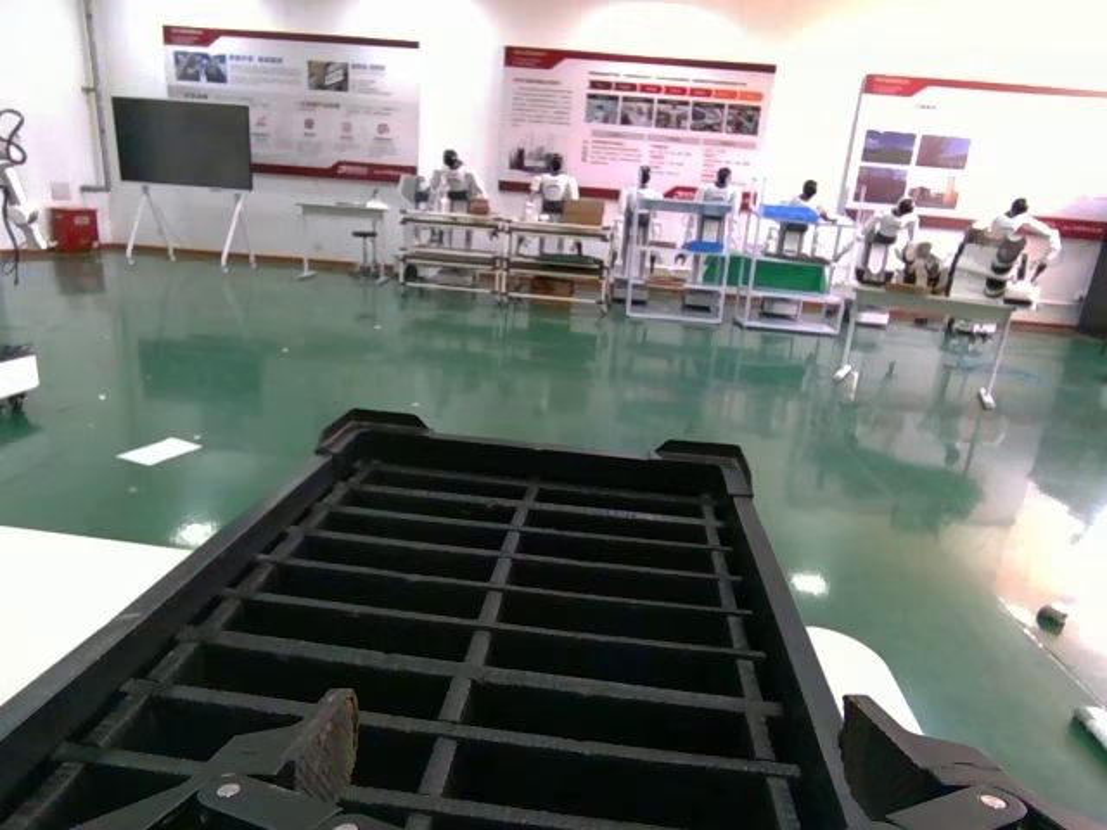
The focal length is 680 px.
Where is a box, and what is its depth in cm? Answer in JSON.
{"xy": [75, 229], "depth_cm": 631.2}
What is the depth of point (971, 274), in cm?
423.8
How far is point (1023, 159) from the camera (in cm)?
586.1
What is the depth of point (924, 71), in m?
5.88
